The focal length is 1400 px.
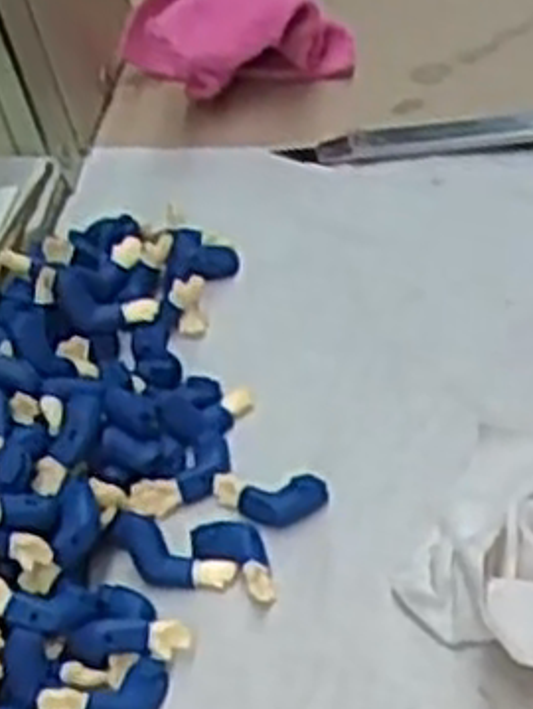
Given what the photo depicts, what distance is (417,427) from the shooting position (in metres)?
0.362

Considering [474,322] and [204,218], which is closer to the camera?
[474,322]

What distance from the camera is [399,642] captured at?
31.0 centimetres

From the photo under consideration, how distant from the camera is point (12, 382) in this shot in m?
0.359

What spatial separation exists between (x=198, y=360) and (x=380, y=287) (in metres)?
0.056

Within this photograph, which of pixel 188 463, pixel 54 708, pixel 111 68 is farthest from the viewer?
pixel 111 68

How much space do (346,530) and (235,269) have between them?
0.108m

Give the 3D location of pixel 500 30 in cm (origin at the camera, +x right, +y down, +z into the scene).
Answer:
(8.2, -11.3, 49.6)

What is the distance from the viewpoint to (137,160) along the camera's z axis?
0.469m

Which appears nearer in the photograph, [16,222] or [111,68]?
[16,222]

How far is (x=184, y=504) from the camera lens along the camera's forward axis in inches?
13.87

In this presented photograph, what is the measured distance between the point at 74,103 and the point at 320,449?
0.169m

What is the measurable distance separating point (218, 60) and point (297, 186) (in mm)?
55

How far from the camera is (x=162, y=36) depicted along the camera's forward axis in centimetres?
46.0

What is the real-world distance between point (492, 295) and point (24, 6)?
0.166 m

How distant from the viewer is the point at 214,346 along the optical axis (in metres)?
0.397

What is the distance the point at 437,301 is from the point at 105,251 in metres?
0.099

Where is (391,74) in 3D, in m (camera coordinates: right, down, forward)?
(0.043, -0.096, 0.488)

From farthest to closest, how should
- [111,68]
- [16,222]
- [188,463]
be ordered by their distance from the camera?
[111,68] > [16,222] > [188,463]

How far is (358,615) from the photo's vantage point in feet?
1.045

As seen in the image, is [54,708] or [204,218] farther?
[204,218]

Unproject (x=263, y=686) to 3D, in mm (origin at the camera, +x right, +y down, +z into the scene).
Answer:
(-1, 73, 308)

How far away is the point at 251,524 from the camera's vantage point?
0.340 m
